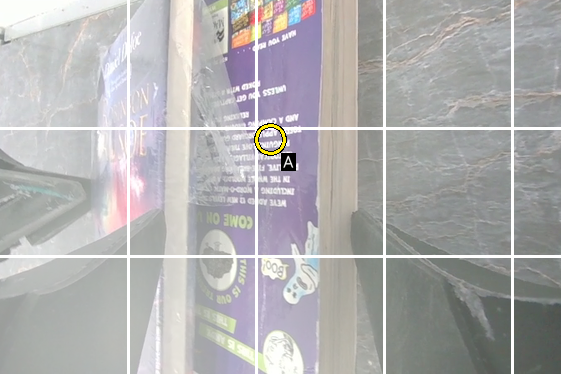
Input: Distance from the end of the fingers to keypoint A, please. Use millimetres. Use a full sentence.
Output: Keypoint A lies roughly 32 mm from the fingertips.
